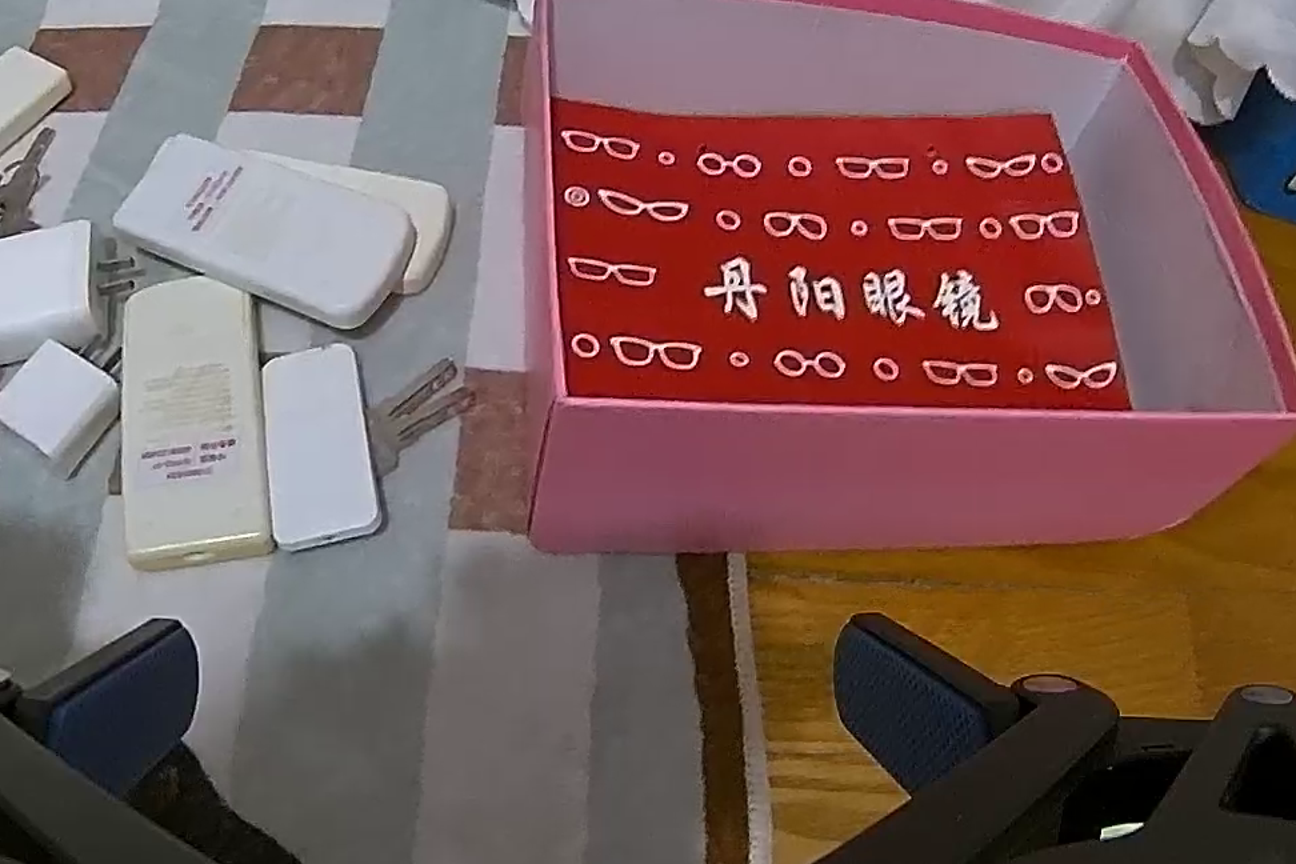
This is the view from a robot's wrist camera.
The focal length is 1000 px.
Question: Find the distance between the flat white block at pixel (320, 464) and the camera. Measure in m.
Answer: 0.359 m

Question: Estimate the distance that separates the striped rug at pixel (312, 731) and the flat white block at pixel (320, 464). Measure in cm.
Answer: 9.7 cm

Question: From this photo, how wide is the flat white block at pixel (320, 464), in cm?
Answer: 3.9 cm

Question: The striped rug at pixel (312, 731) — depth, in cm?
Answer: 32.5 cm

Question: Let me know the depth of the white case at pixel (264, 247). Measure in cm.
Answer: 38.6 cm

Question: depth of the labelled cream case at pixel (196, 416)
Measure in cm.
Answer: 36.4 cm

